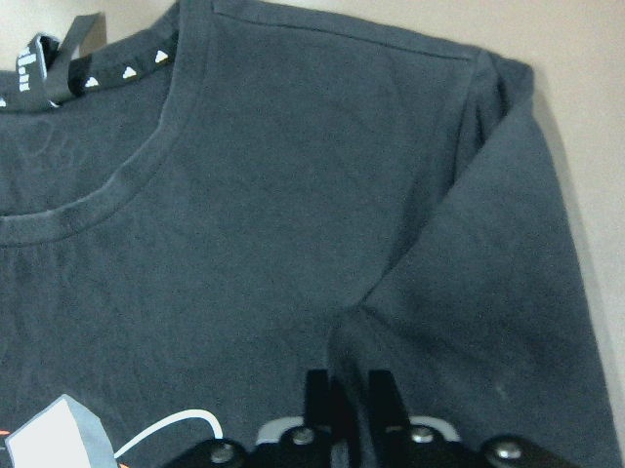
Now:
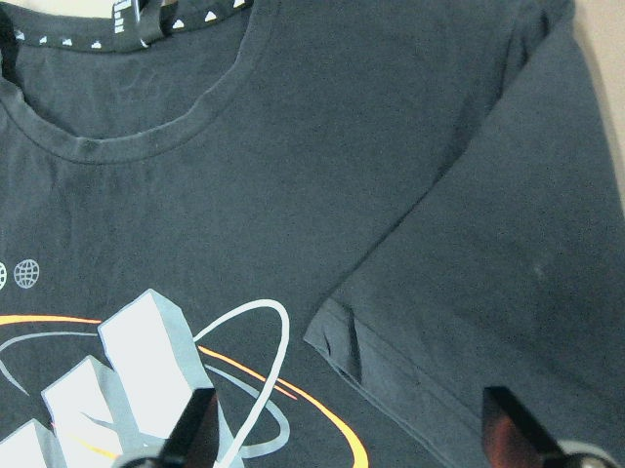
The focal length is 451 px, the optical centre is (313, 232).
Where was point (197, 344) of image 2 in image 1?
[119, 462]
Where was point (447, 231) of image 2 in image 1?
[397, 337]
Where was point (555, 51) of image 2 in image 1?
[515, 133]
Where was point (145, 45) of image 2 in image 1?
[54, 105]
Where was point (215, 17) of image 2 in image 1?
[134, 73]
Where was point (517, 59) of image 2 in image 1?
[471, 135]
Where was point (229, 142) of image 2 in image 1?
[152, 222]
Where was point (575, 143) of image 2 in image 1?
[538, 241]
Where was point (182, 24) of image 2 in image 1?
[96, 82]
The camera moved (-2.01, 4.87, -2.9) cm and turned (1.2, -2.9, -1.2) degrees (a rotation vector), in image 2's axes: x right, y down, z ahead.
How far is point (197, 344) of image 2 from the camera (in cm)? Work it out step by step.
Same point in image 1: (119, 462)
Lens distortion: small
Corrected for the turn = (119, 462) rotated by (-1.2, 2.9, 1.2) degrees = (139, 465)
Parallax in y = 465 − 344 = 121 px
Pixels from centre = 465 − 232 = 233 px
Depth = (focal length × move down − pixels from centre × move ahead) ÷ parallax = (451 × 4.87 − 233 × (-2.9)) ÷ 121 = (2196.37 − (-675.7)) ÷ 121 = 2872.07 ÷ 121 = 23.7 cm
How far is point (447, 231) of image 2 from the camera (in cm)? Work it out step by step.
Same point in image 1: (397, 337)
Lens distortion: small
Corrected for the turn = (397, 337) rotated by (-1.2, 2.9, 1.2) degrees = (419, 350)
Parallax in y = 350 − 231 = 119 px
Pixels from centre = 350 − 232 = 118 px
Depth = (focal length × move down − pixels from centre × move ahead) ÷ parallax = (451 × 4.87 − 118 × (-2.9)) ÷ 119 = (2196.37 − (-342.2)) ÷ 119 = 2538.57 ÷ 119 = 21.3 cm
